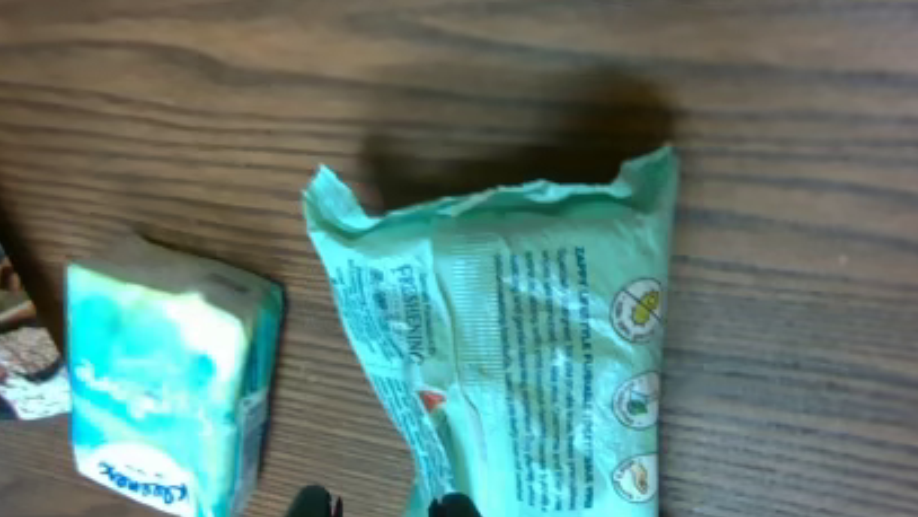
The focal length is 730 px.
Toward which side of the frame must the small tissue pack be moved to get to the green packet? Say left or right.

right

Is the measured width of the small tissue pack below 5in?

yep

